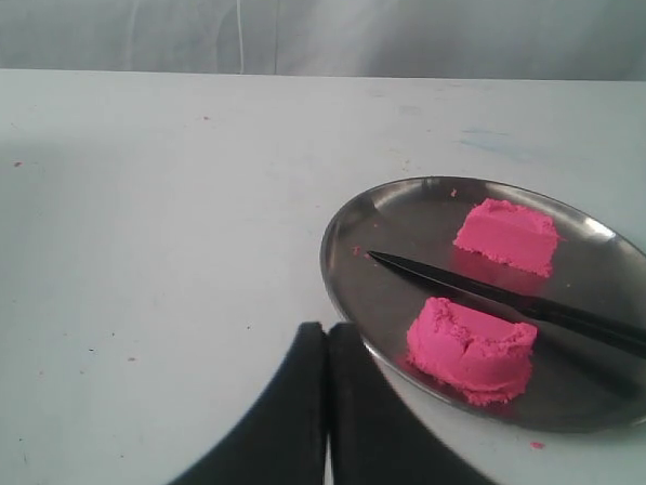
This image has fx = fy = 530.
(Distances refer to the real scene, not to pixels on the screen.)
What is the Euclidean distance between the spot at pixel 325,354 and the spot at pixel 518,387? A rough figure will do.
25 cm
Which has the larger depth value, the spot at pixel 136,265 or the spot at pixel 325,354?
the spot at pixel 136,265
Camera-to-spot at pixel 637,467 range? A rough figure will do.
28 cm
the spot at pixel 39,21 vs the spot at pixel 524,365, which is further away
the spot at pixel 39,21
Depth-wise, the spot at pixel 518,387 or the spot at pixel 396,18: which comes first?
the spot at pixel 518,387
